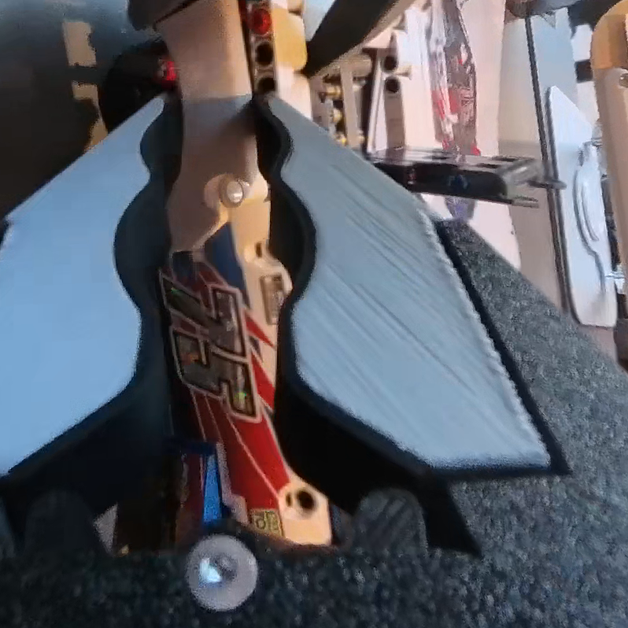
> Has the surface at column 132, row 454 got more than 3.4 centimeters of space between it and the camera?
Yes.
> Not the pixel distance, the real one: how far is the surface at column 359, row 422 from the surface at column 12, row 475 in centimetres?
3.6 centimeters.
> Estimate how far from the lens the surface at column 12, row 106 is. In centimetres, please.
15.6 centimeters.
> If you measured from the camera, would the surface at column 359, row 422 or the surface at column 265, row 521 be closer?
The surface at column 359, row 422.
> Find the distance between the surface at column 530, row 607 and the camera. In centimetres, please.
5.9 centimeters.
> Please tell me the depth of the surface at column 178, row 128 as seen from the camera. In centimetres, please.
12.6 centimeters.
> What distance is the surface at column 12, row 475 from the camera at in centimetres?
6.4 centimeters.
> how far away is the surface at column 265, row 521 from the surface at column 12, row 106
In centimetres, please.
12.7 centimeters.
